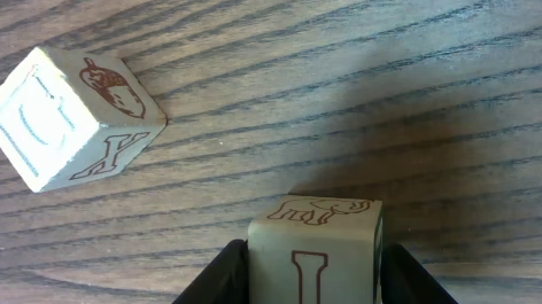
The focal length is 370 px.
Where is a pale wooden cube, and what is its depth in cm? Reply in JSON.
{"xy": [72, 117], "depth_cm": 9.8}
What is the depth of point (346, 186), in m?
0.114
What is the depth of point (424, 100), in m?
0.108
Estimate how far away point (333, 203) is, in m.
0.106
